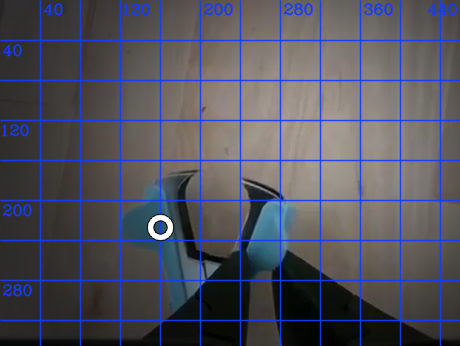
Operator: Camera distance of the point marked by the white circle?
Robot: about 4.8 inches
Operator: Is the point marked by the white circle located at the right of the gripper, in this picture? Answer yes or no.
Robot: no
